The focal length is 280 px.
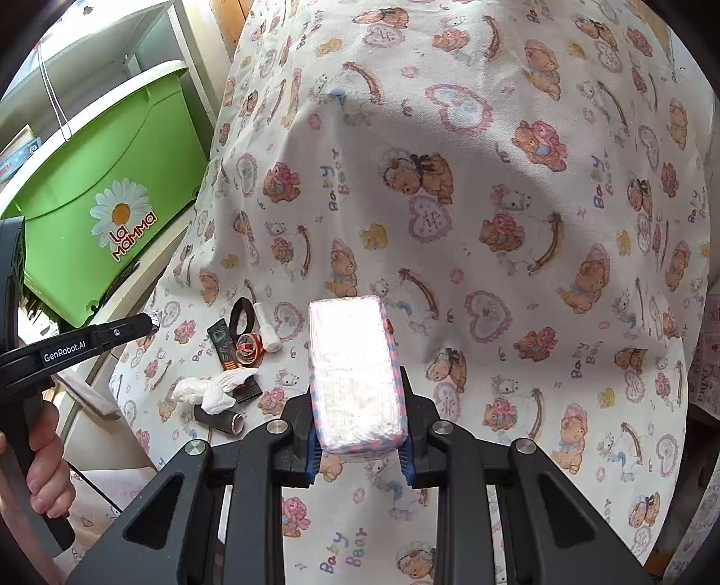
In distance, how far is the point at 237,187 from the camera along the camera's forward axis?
20.8 cm

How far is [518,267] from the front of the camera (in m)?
0.133

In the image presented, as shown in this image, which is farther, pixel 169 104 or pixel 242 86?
pixel 169 104

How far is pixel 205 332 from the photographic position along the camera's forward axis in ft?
0.813

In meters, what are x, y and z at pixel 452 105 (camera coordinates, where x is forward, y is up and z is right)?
(0.102, 0.095, 0.045)

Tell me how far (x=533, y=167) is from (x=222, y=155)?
34.1 centimetres

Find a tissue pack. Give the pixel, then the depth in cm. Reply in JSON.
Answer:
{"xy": [356, 369], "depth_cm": 8.4}

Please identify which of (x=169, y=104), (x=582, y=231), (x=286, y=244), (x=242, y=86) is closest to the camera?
(x=582, y=231)

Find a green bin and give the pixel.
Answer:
(113, 180)

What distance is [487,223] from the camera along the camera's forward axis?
12.7cm

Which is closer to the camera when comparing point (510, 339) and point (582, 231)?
point (582, 231)

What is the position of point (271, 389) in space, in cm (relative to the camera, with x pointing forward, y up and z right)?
(19.8, -6.7, -6.8)

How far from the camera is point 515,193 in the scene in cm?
10.7

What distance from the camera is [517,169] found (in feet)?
0.327

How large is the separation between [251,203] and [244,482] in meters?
0.199

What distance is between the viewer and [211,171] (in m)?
0.305

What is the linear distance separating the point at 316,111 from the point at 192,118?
1.496ft

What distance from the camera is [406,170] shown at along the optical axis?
0.128m

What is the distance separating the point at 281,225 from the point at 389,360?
6.02 inches
